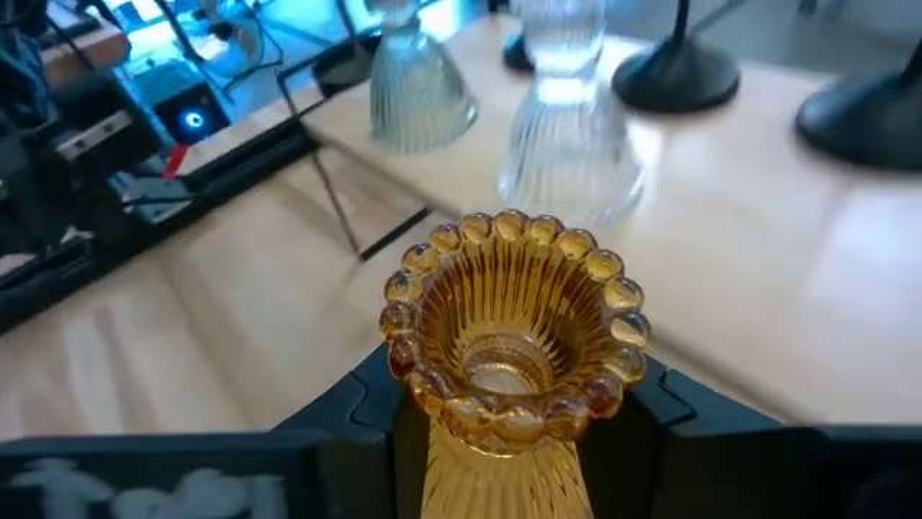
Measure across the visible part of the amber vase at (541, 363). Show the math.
Real span ~ 4.0 cm
Edges: (390, 366), (645, 362)
Span in pixels = sqrt((645 - 390)**2 + (366 - 362)**2) = 255 px
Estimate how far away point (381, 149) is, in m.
0.287
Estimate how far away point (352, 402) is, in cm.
6.6
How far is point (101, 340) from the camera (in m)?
0.427
